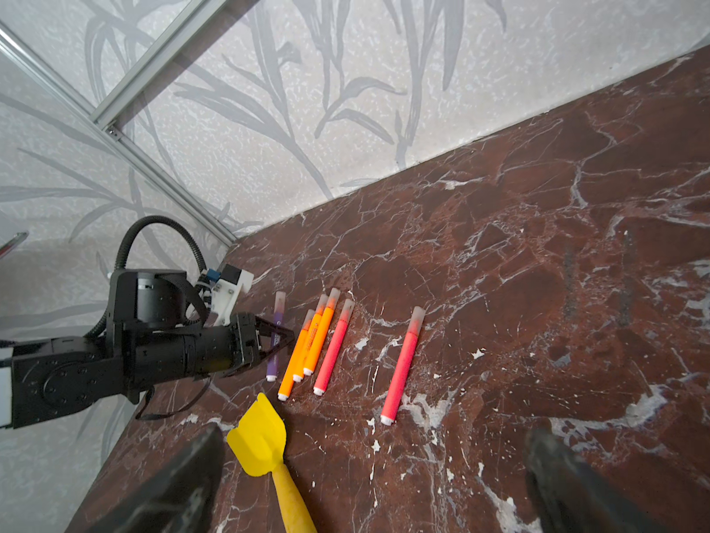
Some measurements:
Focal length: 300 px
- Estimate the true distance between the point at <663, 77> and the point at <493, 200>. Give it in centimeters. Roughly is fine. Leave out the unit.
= 27
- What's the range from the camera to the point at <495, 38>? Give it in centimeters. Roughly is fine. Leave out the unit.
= 47
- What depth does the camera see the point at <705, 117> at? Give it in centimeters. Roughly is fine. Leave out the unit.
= 32
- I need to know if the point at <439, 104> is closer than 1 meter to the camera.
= Yes
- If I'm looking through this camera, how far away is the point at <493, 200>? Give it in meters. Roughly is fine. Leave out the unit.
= 0.43
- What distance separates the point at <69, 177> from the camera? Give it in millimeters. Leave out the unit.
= 689
